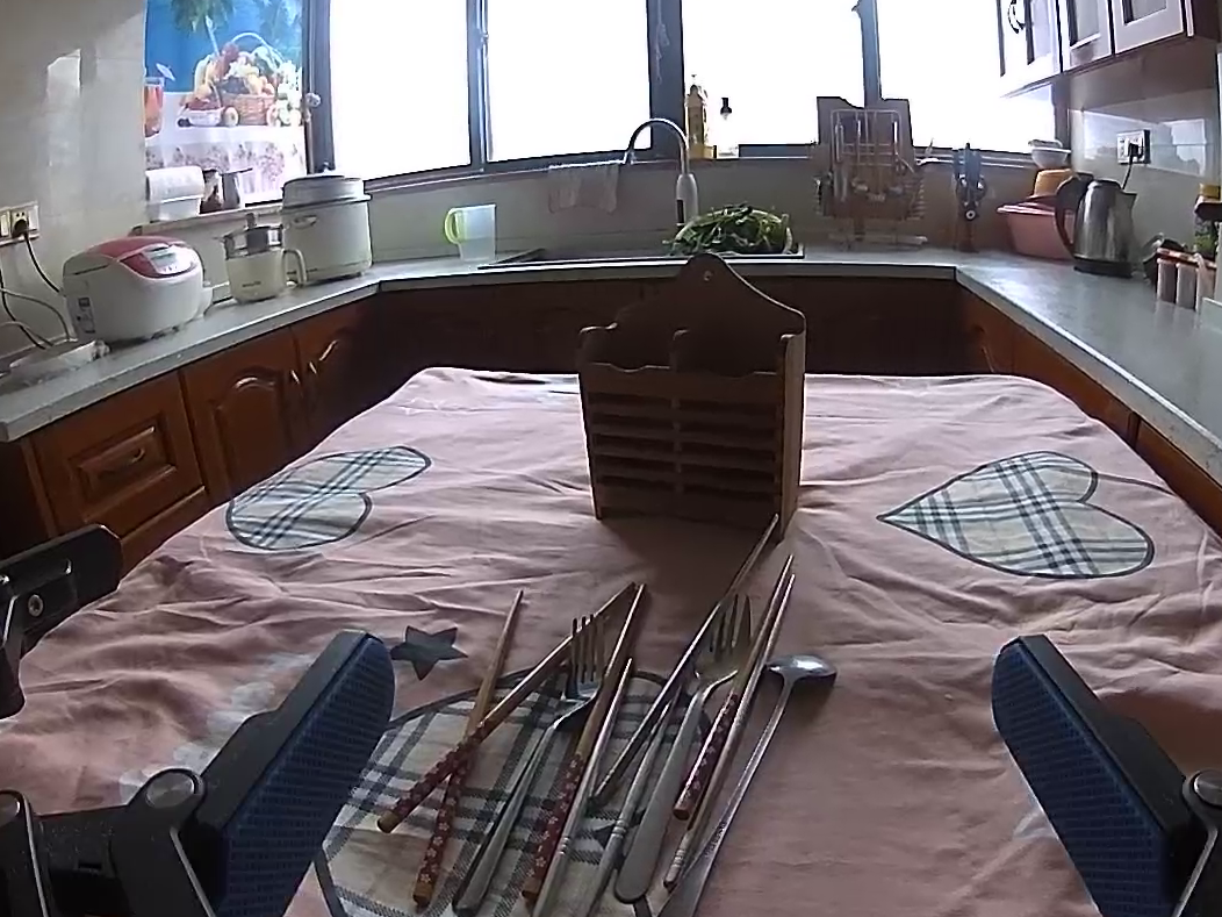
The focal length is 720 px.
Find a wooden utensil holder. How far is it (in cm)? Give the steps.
Pixel: (694, 423)
Edge pixels: (684, 520), (695, 256)
Size in the image = √((695 - 684)² + (520 - 256)²) = 264 px
Actual size ≈ 19.0 cm
Distance = focal length × actual size / size in the image = 720 × 19.0 / 264 = 51.8 cm
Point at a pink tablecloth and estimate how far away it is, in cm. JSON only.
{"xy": [967, 795], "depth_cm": 25.1}
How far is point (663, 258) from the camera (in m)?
1.631
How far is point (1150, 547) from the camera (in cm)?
41.0
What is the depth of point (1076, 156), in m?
1.928
